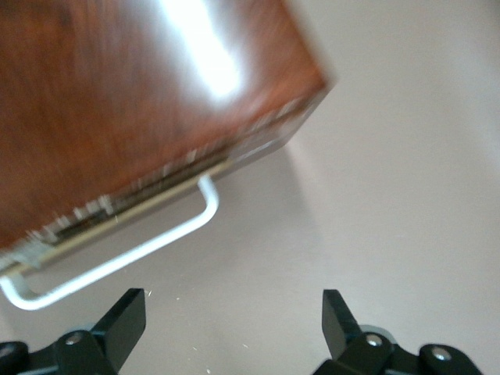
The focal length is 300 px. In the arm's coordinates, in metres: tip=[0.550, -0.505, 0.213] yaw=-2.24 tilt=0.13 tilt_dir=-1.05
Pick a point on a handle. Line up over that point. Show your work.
Handle: pixel (16, 289)
Spot straight below the gripper: (236, 246)
Error right in the picture ≈ -0.153 m
Error up in the picture ≈ -0.003 m
Picture right, in the arm's axes = (cos(yaw), sin(yaw)) = (cos(-2.24), sin(-2.24)) = (-0.620, -0.784)
Picture up, in the arm's axes = (-sin(yaw), cos(yaw)) = (0.784, -0.620)
Move = error right * picture right + error up * picture up = -0.153 * (-0.620, -0.784) + (-0.003) * (0.784, -0.620) = (0.093, 0.122) m
Goal = tip + move = (0.550, -0.505) + (0.093, 0.122) = (0.643, -0.383) m
Distance to move = sqrt(0.093^2 + 0.122^2) = 0.153 m
Lined up before moving (within 0.02 m)? 0.153 >= 0.02, so no
